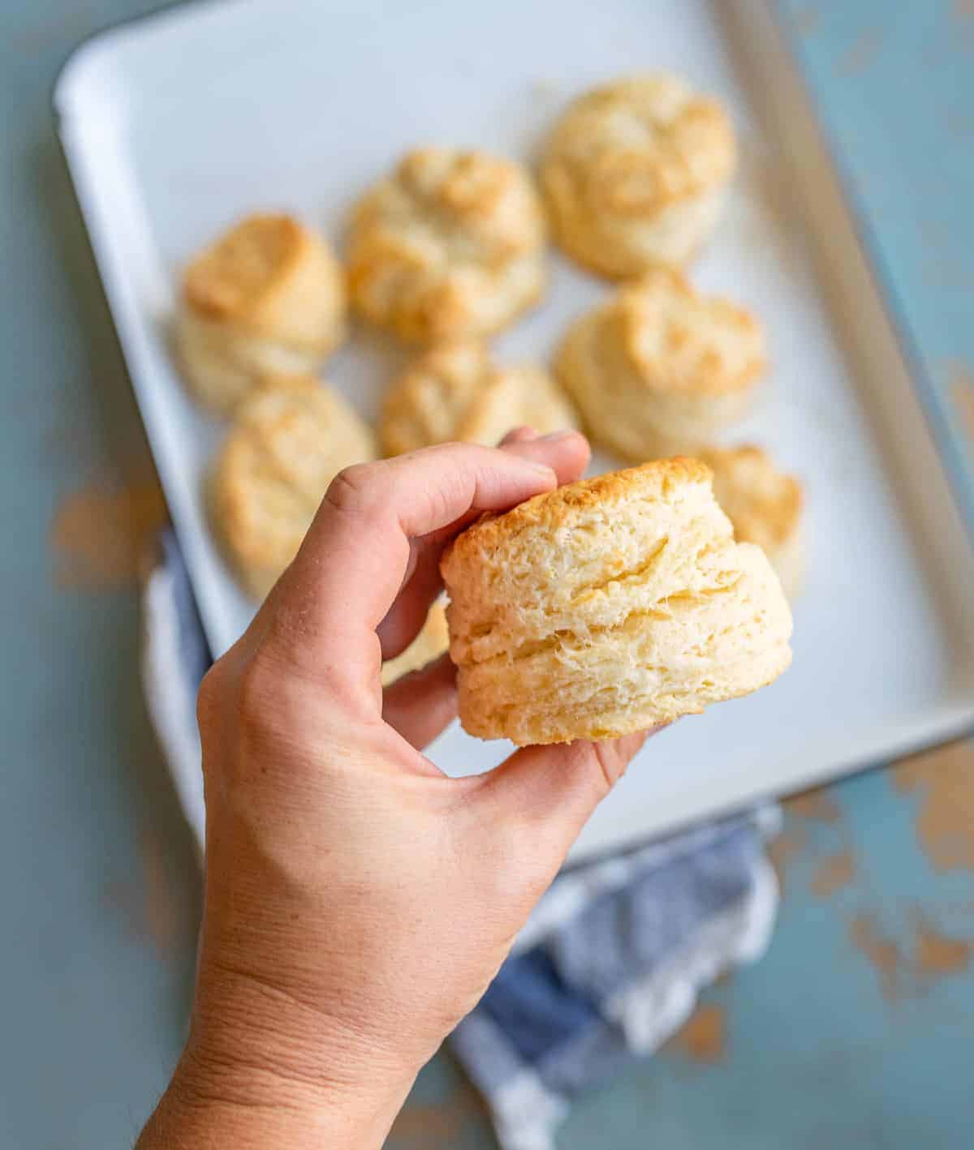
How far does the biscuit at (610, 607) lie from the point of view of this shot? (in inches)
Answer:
12.8
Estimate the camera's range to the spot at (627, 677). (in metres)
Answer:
0.326
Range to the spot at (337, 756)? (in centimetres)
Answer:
32.2
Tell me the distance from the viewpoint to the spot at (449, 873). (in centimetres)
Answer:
32.8
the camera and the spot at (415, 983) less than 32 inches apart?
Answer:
yes
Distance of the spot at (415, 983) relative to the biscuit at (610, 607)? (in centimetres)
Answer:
7.6
